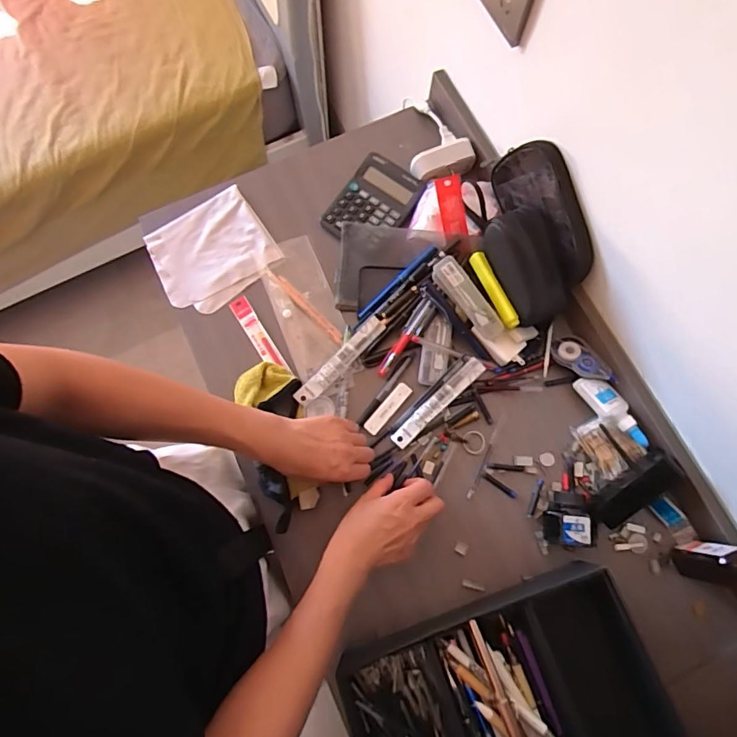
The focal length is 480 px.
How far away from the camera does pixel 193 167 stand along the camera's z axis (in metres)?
1.288

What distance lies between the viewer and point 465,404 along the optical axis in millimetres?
642

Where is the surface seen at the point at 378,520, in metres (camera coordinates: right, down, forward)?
(0.011, 0.164, 0.522)

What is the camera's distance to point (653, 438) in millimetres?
589

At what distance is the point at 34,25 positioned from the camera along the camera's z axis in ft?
3.955

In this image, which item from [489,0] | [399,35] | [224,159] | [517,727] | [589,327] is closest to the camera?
[517,727]

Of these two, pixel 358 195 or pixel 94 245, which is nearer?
pixel 358 195

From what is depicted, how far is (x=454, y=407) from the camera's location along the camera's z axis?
642 millimetres

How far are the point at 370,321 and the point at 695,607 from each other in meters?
0.524

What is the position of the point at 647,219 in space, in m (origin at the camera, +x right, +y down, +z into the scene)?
(0.343, -0.182, 0.594)

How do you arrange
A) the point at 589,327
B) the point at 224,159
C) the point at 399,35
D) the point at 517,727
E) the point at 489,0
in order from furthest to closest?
the point at 224,159 → the point at 399,35 → the point at 589,327 → the point at 489,0 → the point at 517,727

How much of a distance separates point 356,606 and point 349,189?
0.561 m

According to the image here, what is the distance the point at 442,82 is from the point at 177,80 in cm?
76.2

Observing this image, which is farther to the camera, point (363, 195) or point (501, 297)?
point (363, 195)

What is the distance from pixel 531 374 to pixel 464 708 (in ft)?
1.291

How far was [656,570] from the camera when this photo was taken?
0.590 m

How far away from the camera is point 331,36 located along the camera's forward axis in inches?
44.30

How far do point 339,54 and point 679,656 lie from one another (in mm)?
1311

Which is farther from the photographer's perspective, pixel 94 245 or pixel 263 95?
pixel 94 245

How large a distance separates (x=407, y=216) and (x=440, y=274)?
0.134 m

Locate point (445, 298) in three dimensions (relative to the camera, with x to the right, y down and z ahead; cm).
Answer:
(10.2, -9.2, 64.4)

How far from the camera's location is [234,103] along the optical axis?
1.160 meters

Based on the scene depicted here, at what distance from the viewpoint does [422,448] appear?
624 millimetres
